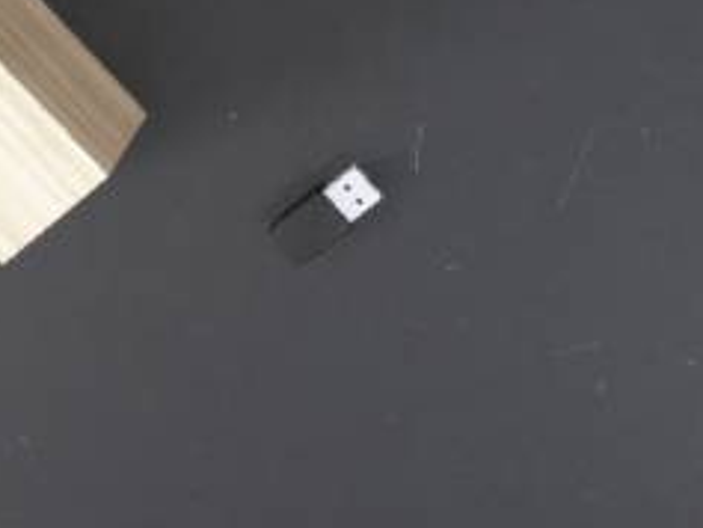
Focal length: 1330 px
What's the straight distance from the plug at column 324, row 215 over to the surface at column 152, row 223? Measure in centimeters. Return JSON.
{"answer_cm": 5.2}
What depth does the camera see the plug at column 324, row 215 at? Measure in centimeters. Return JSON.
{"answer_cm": 38.1}
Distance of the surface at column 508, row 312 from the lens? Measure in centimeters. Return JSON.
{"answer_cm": 39.9}
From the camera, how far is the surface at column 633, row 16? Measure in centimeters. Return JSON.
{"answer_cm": 36.4}
